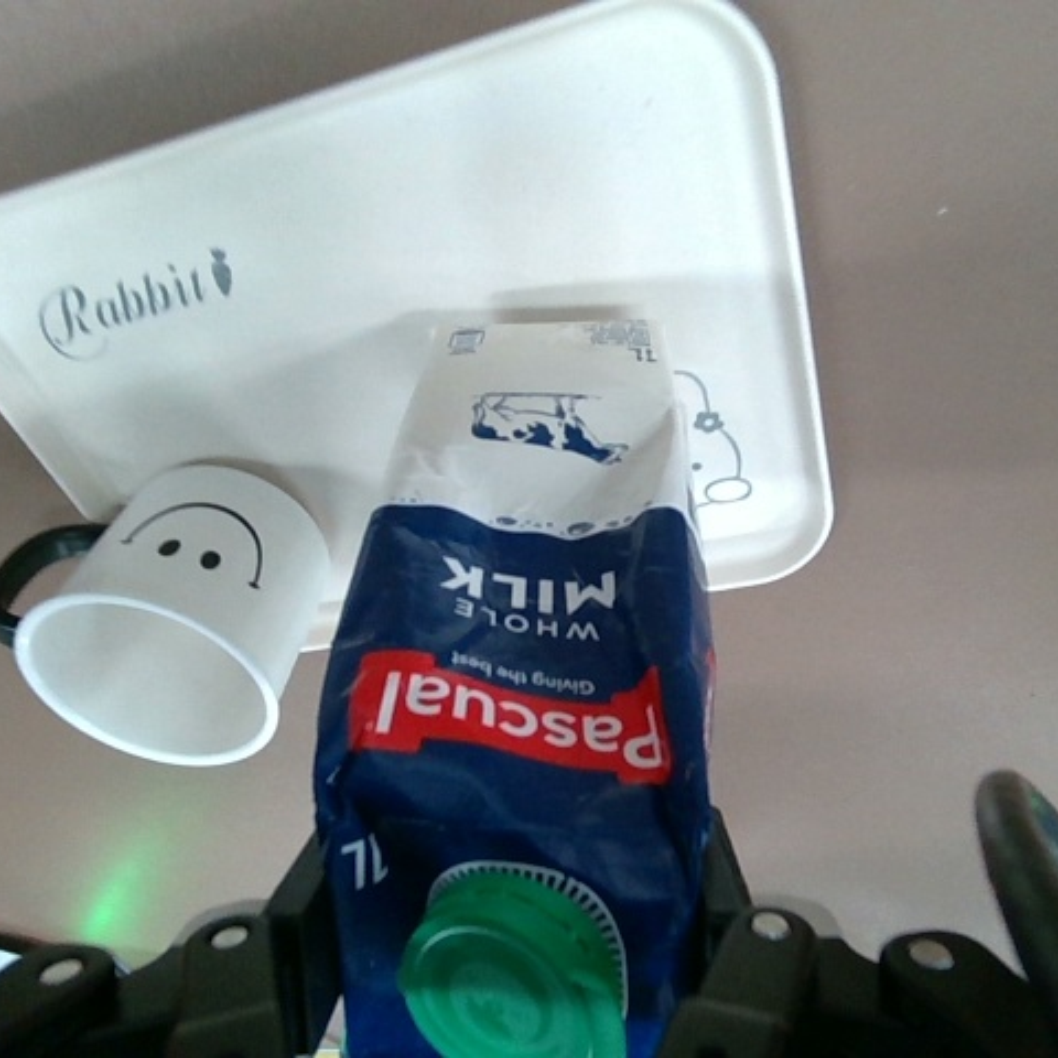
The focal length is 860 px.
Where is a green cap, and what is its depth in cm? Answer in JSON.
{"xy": [508, 981], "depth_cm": 11.8}
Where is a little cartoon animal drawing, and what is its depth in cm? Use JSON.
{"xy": [710, 455], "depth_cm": 33.0}
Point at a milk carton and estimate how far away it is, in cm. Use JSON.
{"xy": [516, 728], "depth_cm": 13.8}
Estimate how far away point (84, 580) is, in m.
0.295
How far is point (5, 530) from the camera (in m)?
0.395
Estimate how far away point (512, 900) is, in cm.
12.0
